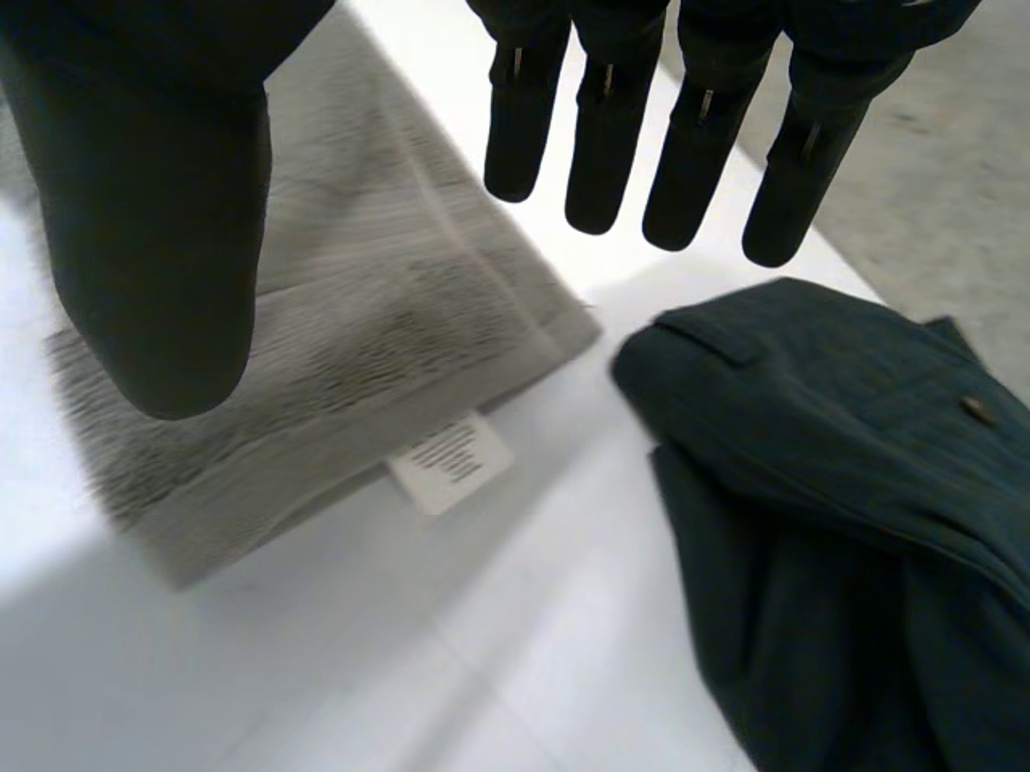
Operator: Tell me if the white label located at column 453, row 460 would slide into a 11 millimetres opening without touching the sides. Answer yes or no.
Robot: No
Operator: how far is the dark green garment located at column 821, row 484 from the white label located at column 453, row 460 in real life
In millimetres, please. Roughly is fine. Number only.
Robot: 131
